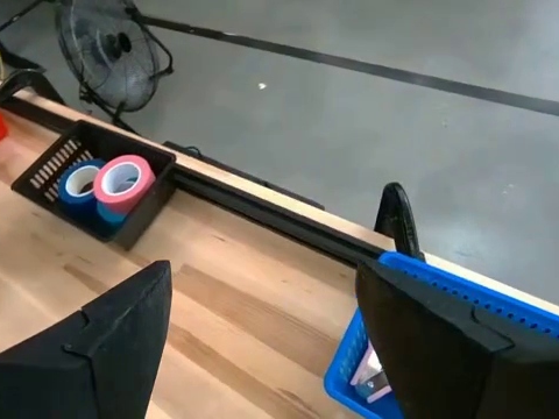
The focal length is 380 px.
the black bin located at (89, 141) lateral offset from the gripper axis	Left by 188 millimeters
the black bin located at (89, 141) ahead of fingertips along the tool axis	363 millimeters
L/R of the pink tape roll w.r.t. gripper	Left
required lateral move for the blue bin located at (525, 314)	Right
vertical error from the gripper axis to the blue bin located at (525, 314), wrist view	Down by 98 millimeters
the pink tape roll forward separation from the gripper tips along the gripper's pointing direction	287 millimeters
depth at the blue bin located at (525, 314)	248 millimeters
